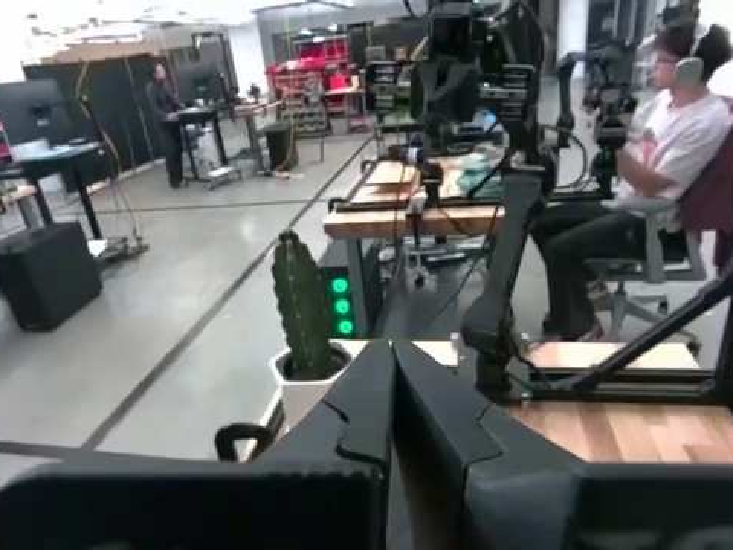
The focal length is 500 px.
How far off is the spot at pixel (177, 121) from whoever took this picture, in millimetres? Close to 5833 mm.
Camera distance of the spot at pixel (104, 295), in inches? Maybe 145.0 in.
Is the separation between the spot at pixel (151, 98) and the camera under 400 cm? no
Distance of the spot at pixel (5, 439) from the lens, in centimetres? Its depth is about 229.1 cm.
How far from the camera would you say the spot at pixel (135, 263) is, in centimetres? About 422.0 cm from the camera.
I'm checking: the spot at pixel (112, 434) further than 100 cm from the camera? yes
